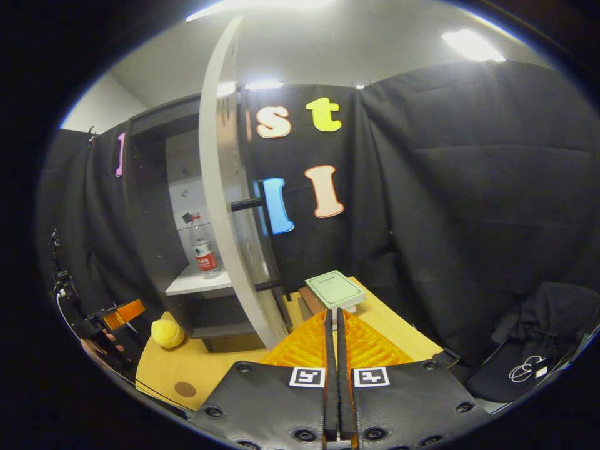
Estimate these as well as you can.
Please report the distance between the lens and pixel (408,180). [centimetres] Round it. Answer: About 83 centimetres.
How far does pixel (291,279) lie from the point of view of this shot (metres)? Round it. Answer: About 1.03 metres.
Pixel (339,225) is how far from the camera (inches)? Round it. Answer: About 42 inches.
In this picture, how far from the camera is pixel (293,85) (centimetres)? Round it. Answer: About 95 centimetres.
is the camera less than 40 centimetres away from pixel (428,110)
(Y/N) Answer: N.
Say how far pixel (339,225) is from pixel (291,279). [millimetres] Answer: About 423 millimetres.
